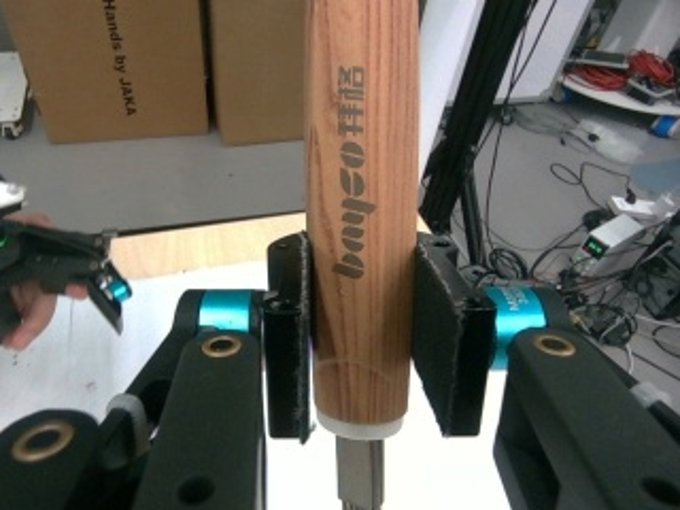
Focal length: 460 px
Q1. Work out how far the surface at (619, 487) is from the camera's viewpoint.
A1. 0.05 meters

Q2. How far is the surface at (678, 343) from where the picture was taken?
A2. 1.40 meters

Q3. Estimate the distance from the camera to the surface at (598, 145).
A3. 2.15 meters

